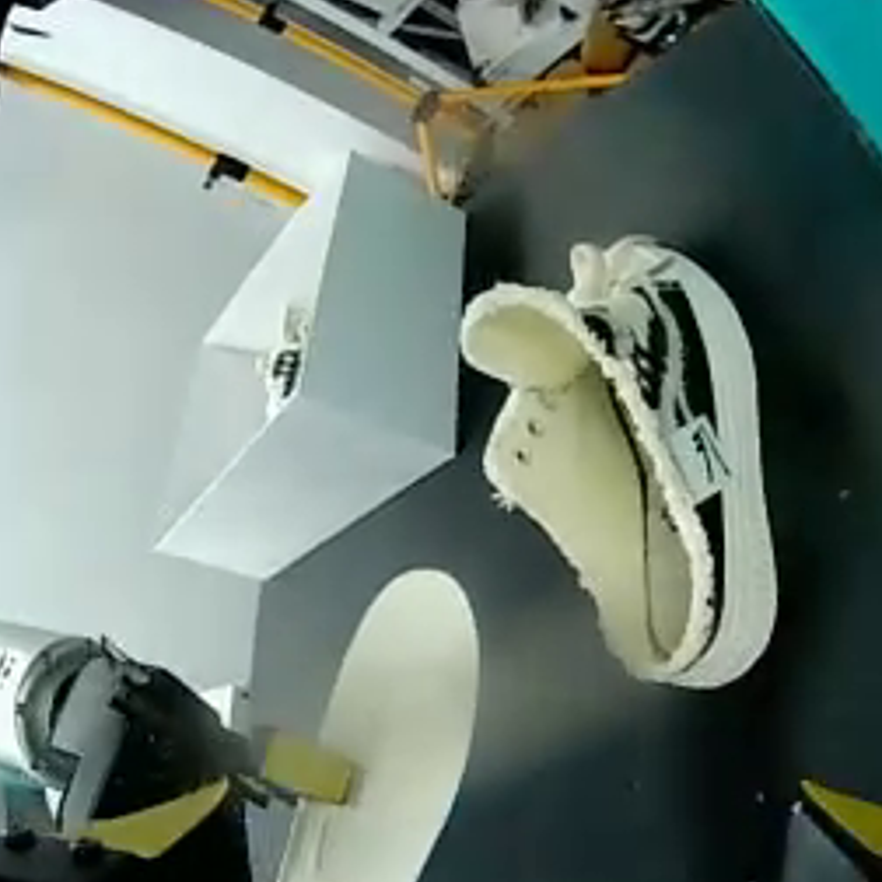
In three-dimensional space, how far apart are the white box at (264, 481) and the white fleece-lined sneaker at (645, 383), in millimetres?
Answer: Approx. 405mm
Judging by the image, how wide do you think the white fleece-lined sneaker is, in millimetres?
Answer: Approx. 132mm
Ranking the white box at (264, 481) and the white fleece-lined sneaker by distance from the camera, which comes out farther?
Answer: The white box
